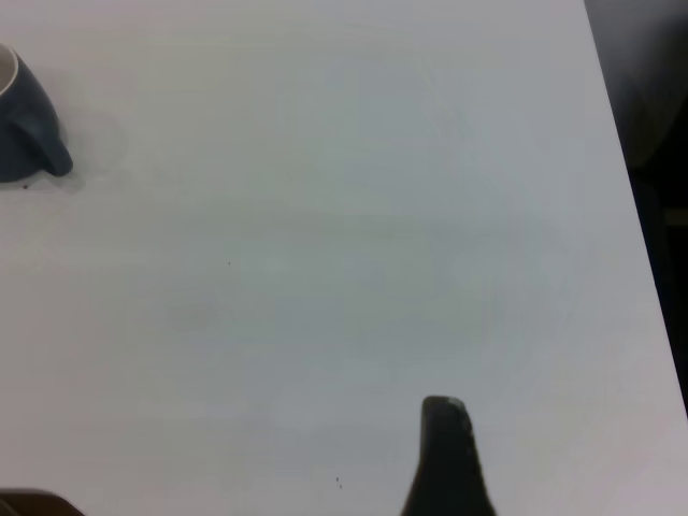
- How far does pixel (x=56, y=409) lie from the point of view of this shot, in cm?
- 46.1 cm
- What's the depth to pixel (x=155, y=402), in cm?
- 46.5 cm
- How far from the camera would you say pixel (x=349, y=259) is, in cm?
- 52.4 cm
- Can you measure pixel (x=56, y=409) to pixel (x=487, y=298), in cm?
- 32.6 cm
- From the camera, how far is pixel (x=487, y=298), in cm?
- 51.1 cm
- What's the range from the camera to pixel (x=382, y=205), in cm?
- 55.0 cm
- Compared with pixel (x=266, y=345), is pixel (x=111, y=122) farther from the camera?
- yep
- Measure pixel (x=349, y=259) to pixel (x=382, y=205), straight line. Give it in cm.
- 5.9 cm
